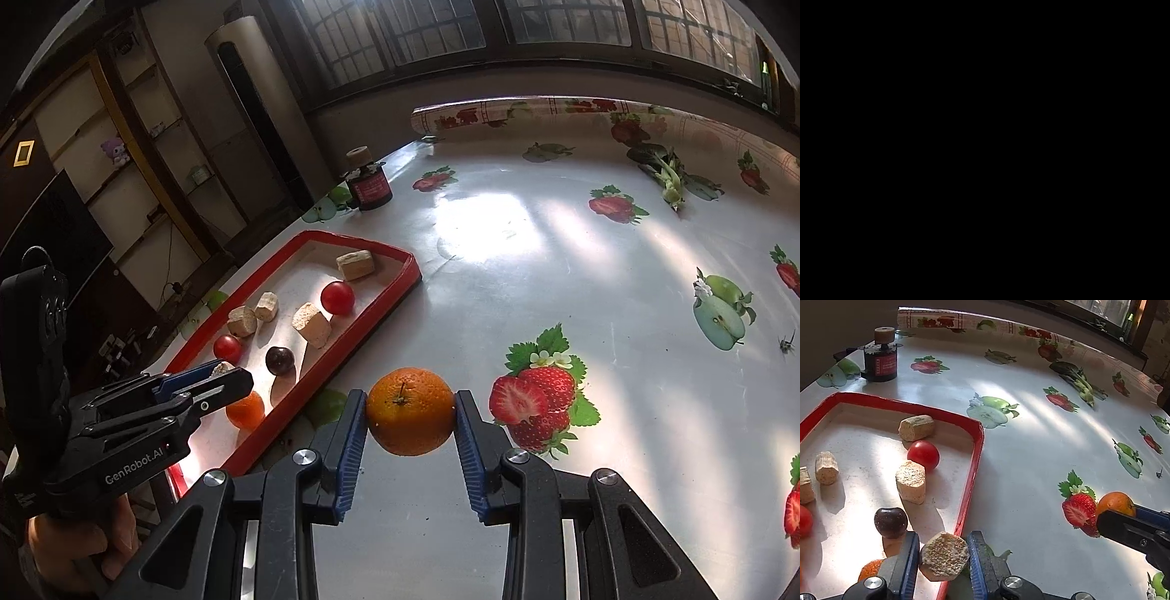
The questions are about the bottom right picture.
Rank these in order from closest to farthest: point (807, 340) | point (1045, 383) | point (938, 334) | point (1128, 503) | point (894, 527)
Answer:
point (1128, 503), point (894, 527), point (1045, 383), point (938, 334), point (807, 340)

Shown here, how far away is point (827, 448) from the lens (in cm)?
23.0

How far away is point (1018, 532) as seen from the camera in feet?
0.714

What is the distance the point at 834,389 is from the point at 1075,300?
1575 millimetres

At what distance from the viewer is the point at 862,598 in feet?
0.193

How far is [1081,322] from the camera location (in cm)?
115.4

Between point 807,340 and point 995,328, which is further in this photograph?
point 807,340

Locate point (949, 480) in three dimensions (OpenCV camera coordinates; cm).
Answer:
(-3.7, 3.2, 24.0)

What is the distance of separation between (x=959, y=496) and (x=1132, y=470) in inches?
12.39

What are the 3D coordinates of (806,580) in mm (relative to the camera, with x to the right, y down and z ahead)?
(-139, 102, 125)

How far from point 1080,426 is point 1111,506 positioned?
27.9 centimetres

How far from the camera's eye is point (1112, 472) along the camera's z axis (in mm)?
332

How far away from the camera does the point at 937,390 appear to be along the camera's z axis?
373 mm

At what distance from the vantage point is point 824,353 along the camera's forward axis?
1.341 meters

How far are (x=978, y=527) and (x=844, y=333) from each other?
166.3 centimetres

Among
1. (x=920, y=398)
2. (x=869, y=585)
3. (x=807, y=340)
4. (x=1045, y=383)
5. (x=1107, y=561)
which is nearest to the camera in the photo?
(x=869, y=585)

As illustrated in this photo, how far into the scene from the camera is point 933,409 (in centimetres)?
27.7

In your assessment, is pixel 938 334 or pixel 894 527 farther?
pixel 938 334

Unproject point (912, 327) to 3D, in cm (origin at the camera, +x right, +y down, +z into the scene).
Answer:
(-16.6, -31.1, 50.9)

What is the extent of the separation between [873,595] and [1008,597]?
4.8 cm

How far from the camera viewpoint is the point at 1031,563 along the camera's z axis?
196mm

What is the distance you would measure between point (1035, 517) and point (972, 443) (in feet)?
0.375

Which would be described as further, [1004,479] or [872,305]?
[872,305]
